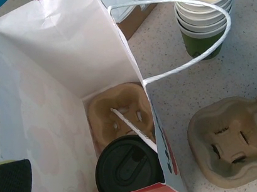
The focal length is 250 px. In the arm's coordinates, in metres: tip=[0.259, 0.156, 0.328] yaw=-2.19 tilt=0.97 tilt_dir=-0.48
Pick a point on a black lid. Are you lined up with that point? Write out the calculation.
Black lid: pixel (129, 165)
Spot straight below the gripper: (167, 187)
Offset right in the picture ≈ -0.060 m
Offset up in the picture ≈ 0.037 m
Picture right, in the arm's axes = (cos(yaw), sin(yaw)) = (cos(-2.19), sin(-2.19)) = (-0.580, -0.814)
Picture up, in the arm's axes = (-sin(yaw), cos(yaw)) = (0.814, -0.580)
Move = offset right · picture right + offset up · picture up = -0.060 · (-0.580, -0.814) + 0.037 · (0.814, -0.580) = (0.065, 0.027) m
New position = tip + move = (0.259, 0.156) + (0.065, 0.027) = (0.324, 0.183) m
Distance to move = √(0.065² + 0.027²) = 0.070 m
Lined up (within 0.02 m)? 0.070 ≥ 0.02, so no
